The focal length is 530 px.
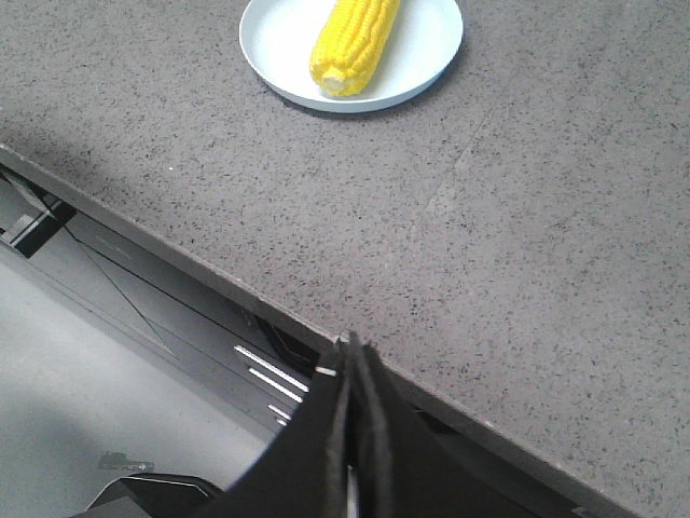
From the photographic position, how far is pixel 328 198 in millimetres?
374

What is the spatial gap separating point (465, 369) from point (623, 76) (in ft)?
0.934

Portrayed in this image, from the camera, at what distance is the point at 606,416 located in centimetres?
29.0

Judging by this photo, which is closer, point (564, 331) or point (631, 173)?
point (564, 331)

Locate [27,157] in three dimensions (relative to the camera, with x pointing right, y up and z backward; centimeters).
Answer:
(-23.6, 6.7, -40.3)

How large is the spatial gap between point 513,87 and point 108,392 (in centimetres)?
110.0

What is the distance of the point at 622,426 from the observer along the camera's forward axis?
0.943ft

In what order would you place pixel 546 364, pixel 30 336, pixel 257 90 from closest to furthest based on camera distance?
1. pixel 546 364
2. pixel 257 90
3. pixel 30 336

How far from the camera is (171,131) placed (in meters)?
0.413

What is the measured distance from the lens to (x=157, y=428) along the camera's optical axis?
114.3 cm

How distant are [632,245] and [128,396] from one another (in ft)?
3.655

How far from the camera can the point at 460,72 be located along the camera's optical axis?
436 millimetres

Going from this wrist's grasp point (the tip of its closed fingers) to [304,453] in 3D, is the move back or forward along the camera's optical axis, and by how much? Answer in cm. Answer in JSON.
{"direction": "back", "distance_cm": 4.1}

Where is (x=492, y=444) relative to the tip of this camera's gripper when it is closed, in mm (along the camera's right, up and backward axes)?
(81, -79, -183)

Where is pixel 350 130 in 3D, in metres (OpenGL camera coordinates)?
(0.007, 0.089, -0.407)

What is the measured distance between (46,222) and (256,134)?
35.7 centimetres

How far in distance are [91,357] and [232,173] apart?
1.025 metres

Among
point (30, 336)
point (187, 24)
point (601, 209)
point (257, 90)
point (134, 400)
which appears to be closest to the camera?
point (601, 209)

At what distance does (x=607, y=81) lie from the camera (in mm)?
425

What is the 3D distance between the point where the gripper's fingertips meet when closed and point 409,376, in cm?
19.7

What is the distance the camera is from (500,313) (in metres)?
0.324

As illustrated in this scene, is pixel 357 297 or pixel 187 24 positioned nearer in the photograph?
pixel 357 297

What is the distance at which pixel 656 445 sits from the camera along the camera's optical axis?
282mm

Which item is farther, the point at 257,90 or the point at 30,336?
the point at 30,336

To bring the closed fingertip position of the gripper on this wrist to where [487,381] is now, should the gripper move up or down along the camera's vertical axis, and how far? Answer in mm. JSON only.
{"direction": "down", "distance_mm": 45}

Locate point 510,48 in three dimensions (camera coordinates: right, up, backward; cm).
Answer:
(14.2, 16.7, -45.0)

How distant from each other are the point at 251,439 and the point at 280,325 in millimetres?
865
